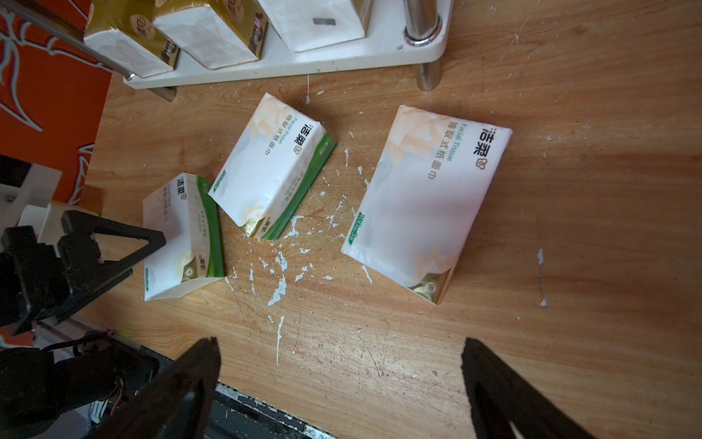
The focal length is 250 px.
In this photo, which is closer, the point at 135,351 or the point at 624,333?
the point at 624,333

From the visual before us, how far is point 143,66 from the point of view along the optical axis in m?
0.353

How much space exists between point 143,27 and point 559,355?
54.0 cm

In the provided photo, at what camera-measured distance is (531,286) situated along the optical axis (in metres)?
0.200

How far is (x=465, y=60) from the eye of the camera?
0.843ft

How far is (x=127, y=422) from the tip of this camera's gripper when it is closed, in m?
0.064

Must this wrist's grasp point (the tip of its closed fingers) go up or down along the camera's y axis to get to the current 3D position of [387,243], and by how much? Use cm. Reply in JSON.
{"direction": "up", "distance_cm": 2.9}

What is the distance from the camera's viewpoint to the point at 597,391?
174 millimetres

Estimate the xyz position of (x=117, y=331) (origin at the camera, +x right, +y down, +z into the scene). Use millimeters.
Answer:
(-374, 182, 406)

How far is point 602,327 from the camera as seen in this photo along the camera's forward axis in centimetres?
18.0

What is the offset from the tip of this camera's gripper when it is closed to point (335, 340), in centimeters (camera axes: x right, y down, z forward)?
(-1.0, 7.2, 16.2)

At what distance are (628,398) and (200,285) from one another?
16.64 inches

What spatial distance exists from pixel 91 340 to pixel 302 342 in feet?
1.322

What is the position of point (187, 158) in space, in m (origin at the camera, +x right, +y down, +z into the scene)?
(-0.265, -0.087, 0.415)

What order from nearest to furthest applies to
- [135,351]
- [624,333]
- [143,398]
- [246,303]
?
1. [143,398]
2. [624,333]
3. [246,303]
4. [135,351]

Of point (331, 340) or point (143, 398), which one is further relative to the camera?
point (331, 340)

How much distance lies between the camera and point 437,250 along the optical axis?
182 mm

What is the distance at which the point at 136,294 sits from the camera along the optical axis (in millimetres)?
403

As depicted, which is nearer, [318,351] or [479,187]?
[479,187]

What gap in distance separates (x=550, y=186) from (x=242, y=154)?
0.305 meters

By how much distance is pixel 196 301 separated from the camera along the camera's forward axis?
0.348m

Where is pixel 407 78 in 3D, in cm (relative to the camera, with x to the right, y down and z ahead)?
(7.3, -14.4, 28.0)

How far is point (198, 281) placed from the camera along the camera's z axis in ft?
1.008

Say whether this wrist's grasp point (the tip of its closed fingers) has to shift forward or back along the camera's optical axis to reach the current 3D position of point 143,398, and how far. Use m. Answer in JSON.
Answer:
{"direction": "back", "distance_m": 0.030}

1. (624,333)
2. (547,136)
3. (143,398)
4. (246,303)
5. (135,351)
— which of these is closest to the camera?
(143,398)

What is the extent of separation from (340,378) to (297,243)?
141 millimetres

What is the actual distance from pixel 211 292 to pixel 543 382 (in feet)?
1.205
